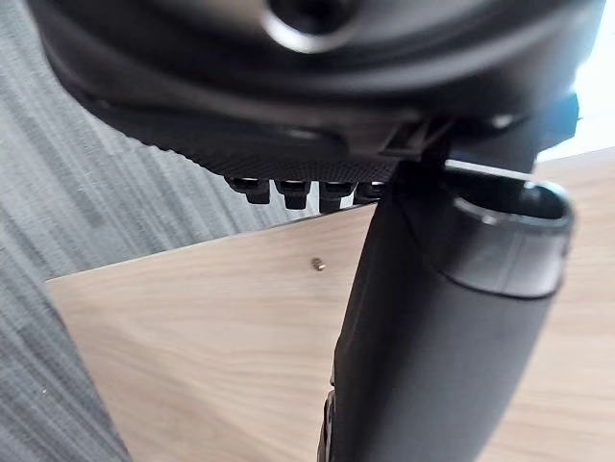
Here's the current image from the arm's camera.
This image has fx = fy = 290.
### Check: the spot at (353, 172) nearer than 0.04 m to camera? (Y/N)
N

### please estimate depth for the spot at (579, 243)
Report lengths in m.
0.127

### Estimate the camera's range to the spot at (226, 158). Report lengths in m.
0.063

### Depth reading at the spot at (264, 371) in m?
0.233

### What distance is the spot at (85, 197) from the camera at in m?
0.598

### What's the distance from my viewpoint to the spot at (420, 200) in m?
0.045

